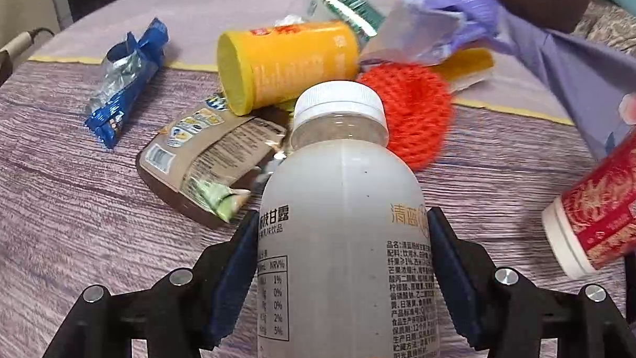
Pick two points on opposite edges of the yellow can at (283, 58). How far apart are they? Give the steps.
Actual size: about 12.4 cm
Edge pixels: (220, 77), (355, 37)
Size in pixels = sqrt((355 - 220)^2 + (77 - 37)^2) = 141 px
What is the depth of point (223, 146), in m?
0.219
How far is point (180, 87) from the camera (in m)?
0.292
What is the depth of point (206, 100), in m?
0.261
